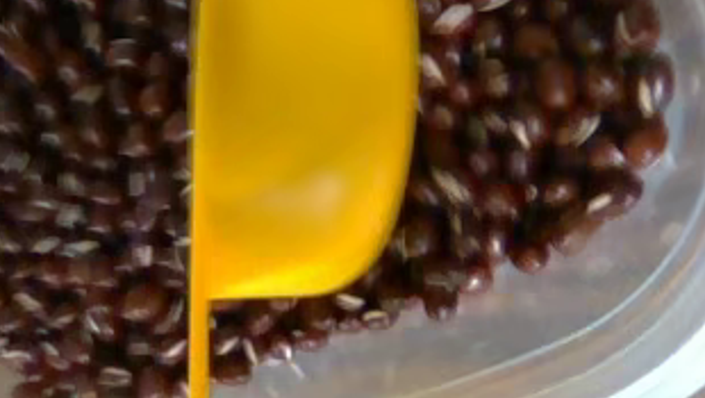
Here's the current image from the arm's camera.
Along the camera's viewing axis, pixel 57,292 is 0.138 m out.
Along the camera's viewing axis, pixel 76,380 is 0.141 m out.
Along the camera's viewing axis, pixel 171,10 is 0.122 m out.
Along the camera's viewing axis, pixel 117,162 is 0.130 m out.
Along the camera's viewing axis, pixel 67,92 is 0.128 m out.
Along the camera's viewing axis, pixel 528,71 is 0.117 m out.
